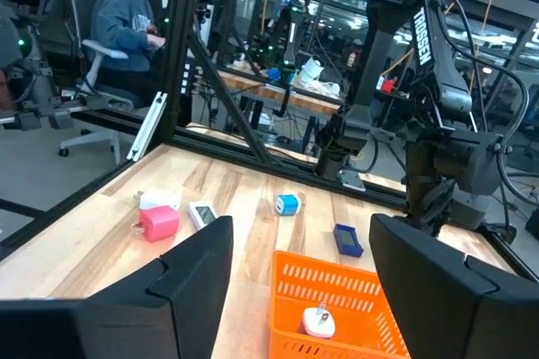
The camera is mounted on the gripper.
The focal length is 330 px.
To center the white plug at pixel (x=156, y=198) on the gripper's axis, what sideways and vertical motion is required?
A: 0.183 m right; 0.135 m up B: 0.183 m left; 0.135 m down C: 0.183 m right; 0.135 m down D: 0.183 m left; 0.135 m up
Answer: B
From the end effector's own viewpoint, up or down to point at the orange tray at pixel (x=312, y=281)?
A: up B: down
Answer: B
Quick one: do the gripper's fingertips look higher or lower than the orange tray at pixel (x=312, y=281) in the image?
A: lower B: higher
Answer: B
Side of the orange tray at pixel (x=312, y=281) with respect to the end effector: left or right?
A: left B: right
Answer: B
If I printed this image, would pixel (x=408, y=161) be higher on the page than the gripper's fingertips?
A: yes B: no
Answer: A
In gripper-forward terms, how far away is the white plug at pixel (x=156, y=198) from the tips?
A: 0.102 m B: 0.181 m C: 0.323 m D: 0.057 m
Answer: C
